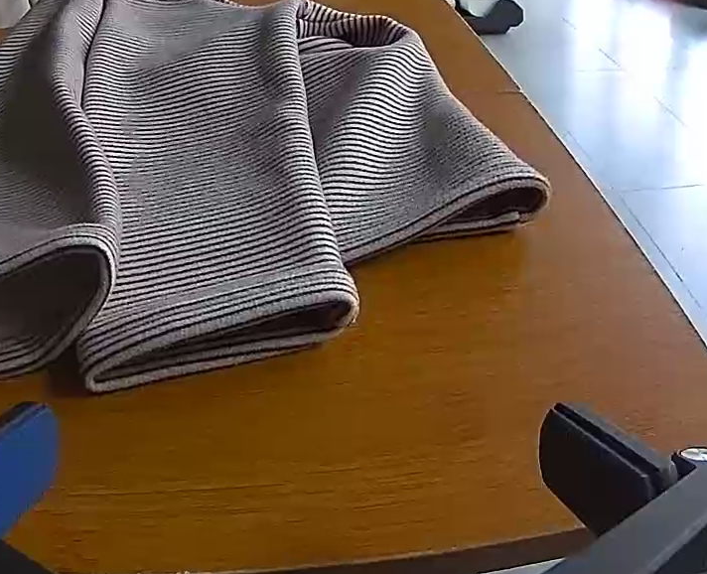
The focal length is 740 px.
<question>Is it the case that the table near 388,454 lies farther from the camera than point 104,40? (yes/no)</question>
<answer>no</answer>
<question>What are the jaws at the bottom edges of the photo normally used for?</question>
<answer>They are used for gripping and picking up objects.</answer>
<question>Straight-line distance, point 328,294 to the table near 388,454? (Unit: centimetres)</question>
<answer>Estimated: 5.3 cm.</answer>
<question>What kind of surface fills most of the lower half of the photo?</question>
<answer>It is a brown wooden tabletop with a visible grain.</answer>
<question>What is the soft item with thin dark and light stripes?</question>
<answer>It is a striped piece of clothing.</answer>
